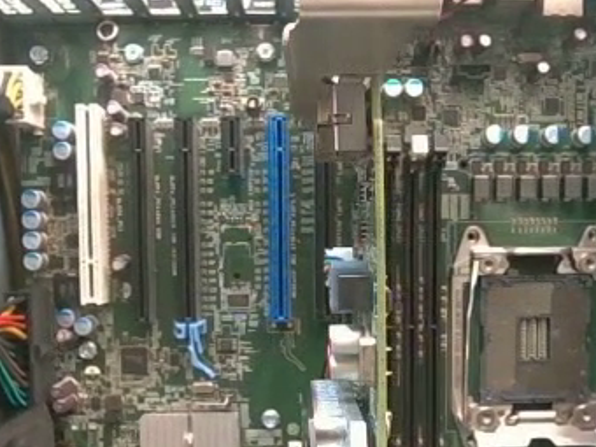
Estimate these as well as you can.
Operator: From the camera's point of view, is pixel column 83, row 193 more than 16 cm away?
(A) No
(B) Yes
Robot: (B) Yes
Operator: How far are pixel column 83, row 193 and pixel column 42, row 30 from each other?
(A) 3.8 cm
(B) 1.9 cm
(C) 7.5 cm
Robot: (C) 7.5 cm
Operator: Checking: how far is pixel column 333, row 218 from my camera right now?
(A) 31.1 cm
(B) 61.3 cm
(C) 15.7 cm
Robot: (A) 31.1 cm
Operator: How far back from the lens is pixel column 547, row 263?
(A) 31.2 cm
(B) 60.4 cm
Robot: (A) 31.2 cm
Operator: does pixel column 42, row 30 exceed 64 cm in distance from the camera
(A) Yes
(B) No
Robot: (B) No
